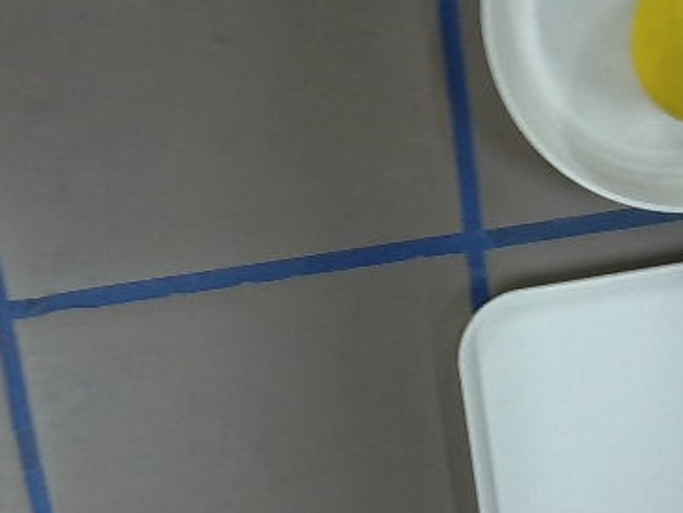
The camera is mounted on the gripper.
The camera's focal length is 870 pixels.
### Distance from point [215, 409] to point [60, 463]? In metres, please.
0.085 m

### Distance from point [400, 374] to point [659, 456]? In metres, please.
0.144 m

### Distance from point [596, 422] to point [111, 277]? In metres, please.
0.259 m

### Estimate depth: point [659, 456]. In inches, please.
18.0 in

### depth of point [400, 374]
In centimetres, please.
44.6 cm

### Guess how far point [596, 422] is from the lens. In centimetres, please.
45.3 cm

